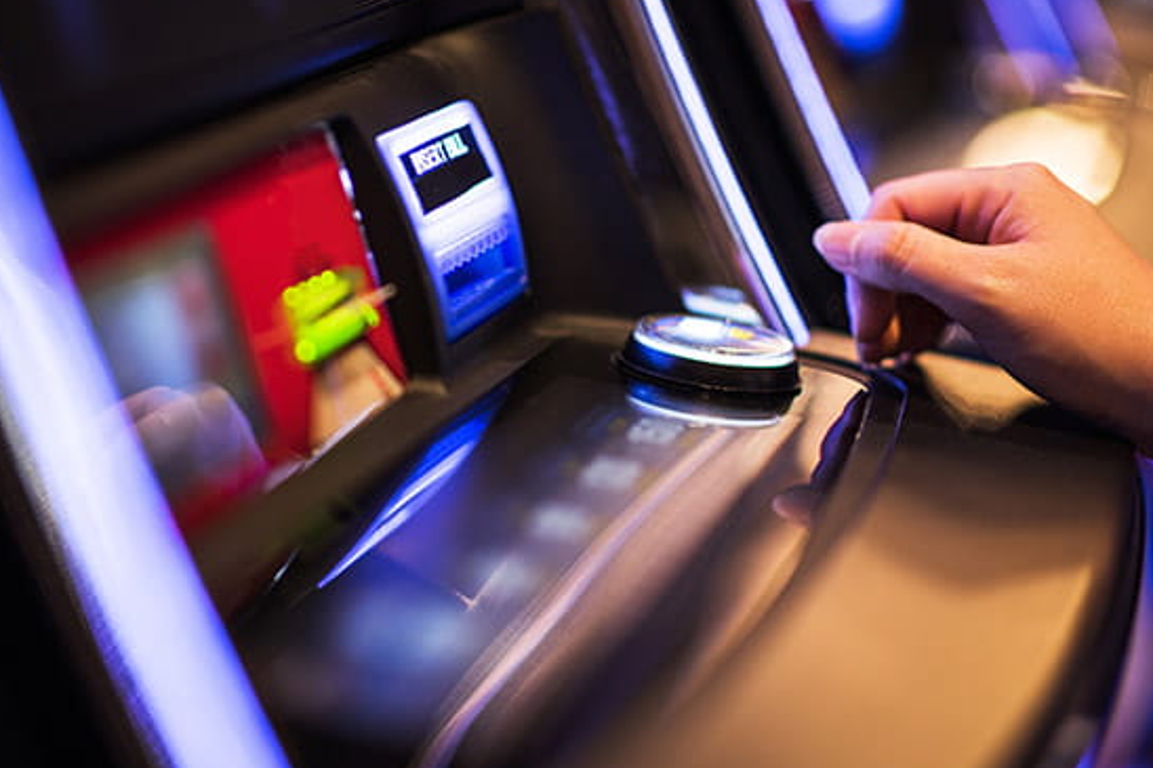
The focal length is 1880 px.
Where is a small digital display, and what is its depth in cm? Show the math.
Position in the image: (459, 211)
Endpoints: (430, 112), (489, 316)
Apparent span = sqrt((489 - 430)^2 + (316 - 112)^2) = 212 px
Actual span: about 9.0 cm
Distance = focal length * actual span / apparent span = 1880 * 9.0 / 212 = 79.8 cm
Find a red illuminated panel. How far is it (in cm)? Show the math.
Position in the image: (234, 301)
Endpoints: (87, 243), (402, 369)
Apparent span = sqrt((402 - 87)^2 + (369 - 243)^2) = 339 px
Actual span: about 12.9 cm
Distance = focal length * actual span / apparent span = 1880 * 12.9 / 339 = 71.5 cm
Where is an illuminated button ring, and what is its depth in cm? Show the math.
Position in the image: (712, 358)
Endpoints: (628, 344), (798, 375)
Apparent span = sqrt((798 - 628)^2 + (375 - 344)^2) = 173 px
Actual span: about 7.5 cm
Distance = focal length * actual span / apparent span = 1880 * 7.5 / 173 = 81.5 cm
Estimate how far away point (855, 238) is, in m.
0.84
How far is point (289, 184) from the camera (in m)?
0.74
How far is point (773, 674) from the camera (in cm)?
65.2
